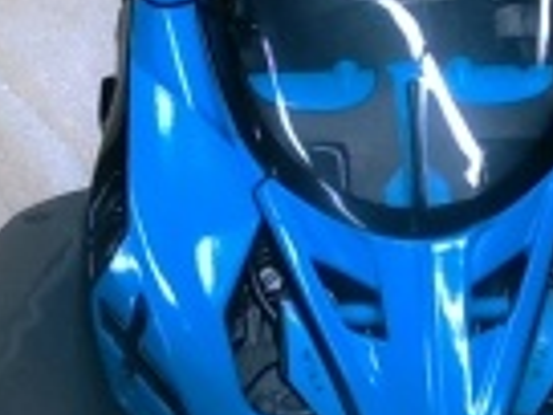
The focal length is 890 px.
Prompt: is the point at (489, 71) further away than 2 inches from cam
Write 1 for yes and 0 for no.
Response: 1

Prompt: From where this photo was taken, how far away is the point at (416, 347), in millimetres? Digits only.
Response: 71

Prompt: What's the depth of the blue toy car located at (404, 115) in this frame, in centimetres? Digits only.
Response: 7.7

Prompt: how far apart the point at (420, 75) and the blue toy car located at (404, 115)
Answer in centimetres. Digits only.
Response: 0.4

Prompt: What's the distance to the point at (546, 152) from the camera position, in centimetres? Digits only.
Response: 7.6

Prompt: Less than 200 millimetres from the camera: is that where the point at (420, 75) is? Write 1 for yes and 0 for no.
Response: 1

